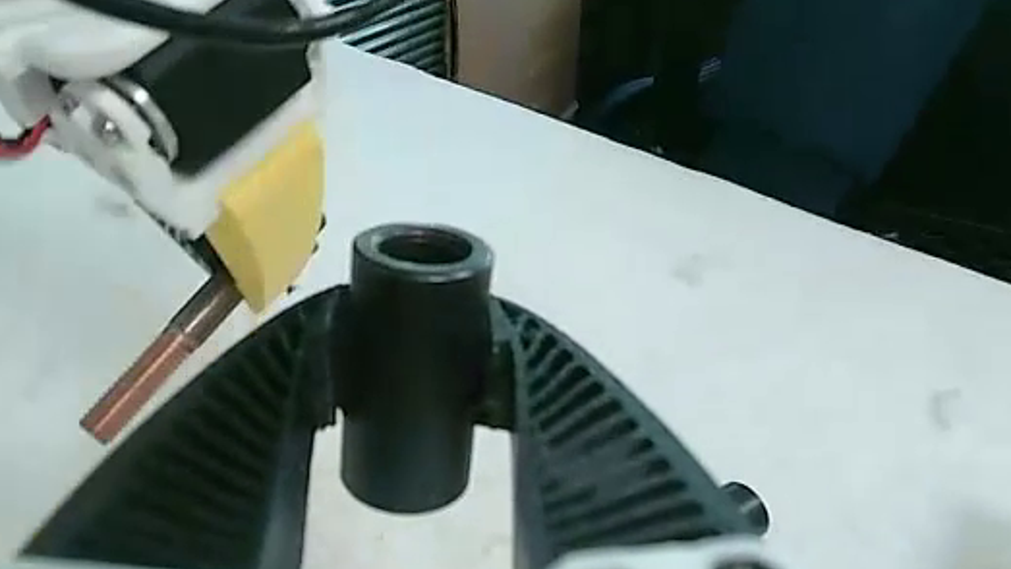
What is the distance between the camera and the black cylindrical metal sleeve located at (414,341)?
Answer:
I'd estimate 4.6 in.
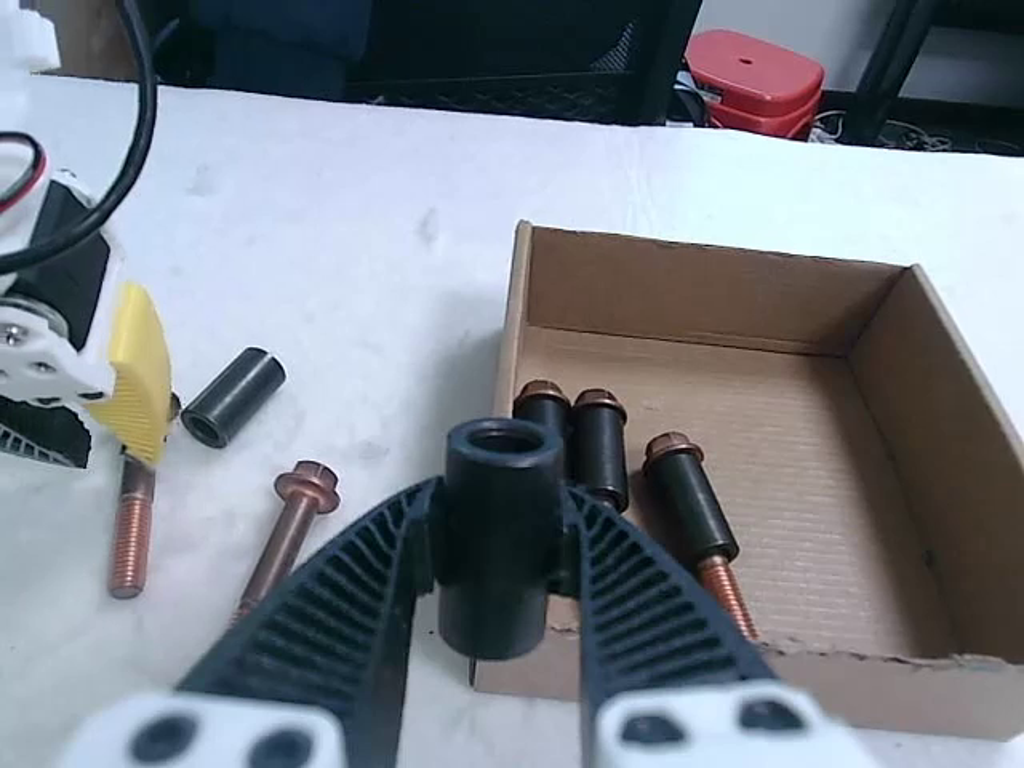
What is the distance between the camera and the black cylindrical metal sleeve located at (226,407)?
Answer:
I'd estimate 10.4 in.
